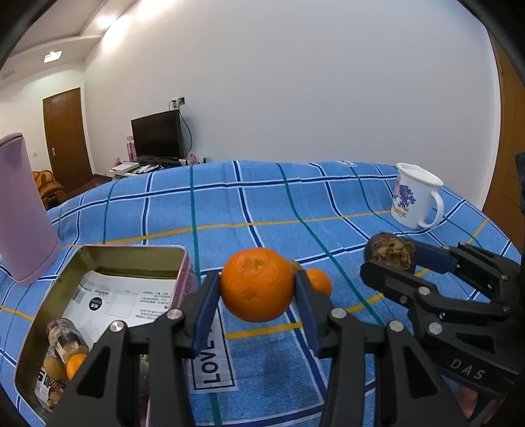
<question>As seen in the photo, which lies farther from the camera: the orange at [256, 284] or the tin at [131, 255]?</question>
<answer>tin</answer>
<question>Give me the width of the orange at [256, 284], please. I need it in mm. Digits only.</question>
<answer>42</answer>
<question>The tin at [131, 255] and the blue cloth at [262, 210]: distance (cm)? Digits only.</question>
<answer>19.7</answer>
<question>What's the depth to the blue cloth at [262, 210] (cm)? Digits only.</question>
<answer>30.7</answer>
